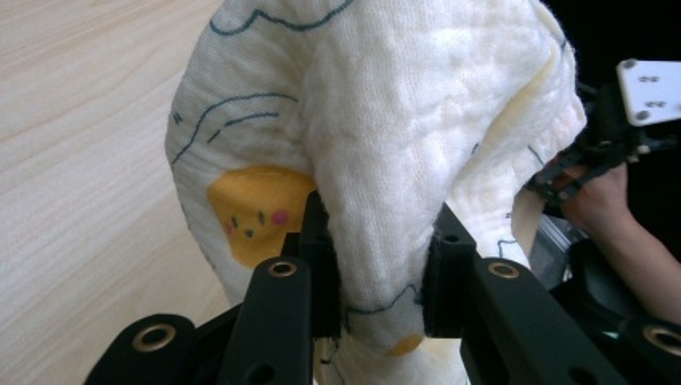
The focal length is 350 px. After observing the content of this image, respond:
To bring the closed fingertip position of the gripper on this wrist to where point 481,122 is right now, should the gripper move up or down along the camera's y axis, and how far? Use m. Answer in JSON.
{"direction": "up", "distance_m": 0.024}

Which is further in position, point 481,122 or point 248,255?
point 248,255

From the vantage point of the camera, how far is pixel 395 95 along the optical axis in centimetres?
7.0

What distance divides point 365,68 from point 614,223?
41.4 centimetres

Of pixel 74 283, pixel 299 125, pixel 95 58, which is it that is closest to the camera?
pixel 299 125

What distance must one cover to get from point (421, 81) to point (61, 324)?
0.706ft

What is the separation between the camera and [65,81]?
21.8 cm

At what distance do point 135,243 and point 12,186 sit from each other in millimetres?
68

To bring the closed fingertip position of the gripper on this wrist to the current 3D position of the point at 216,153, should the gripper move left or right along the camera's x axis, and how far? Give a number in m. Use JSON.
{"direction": "left", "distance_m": 0.044}

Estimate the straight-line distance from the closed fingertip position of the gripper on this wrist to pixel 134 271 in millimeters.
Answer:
161

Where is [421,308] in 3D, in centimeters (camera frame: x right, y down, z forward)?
(1.9, 2.8, 8.3)

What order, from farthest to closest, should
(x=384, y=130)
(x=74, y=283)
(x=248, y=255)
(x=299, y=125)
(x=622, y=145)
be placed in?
1. (x=622, y=145)
2. (x=74, y=283)
3. (x=248, y=255)
4. (x=299, y=125)
5. (x=384, y=130)

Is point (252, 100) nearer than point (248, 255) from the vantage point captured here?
Yes

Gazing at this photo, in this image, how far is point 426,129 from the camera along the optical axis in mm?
74

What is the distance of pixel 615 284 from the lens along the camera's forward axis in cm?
41.1

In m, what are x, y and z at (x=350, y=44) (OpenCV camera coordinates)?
(0.002, -0.030, 0.070)

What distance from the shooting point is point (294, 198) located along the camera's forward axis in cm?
10.3

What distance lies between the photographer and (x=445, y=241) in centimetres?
7.6

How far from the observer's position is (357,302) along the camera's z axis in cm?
7.8

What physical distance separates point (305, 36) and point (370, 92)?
0.021 metres

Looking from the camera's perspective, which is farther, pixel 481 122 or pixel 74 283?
pixel 74 283

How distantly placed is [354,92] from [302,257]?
0.037m

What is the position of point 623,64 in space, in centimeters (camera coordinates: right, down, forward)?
(23.0, -10.4, 28.1)

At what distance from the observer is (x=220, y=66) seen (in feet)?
0.289

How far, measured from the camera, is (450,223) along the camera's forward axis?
0.273ft

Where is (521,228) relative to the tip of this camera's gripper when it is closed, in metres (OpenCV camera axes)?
(0.189, 0.032, 0.268)

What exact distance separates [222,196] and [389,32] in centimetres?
6.4
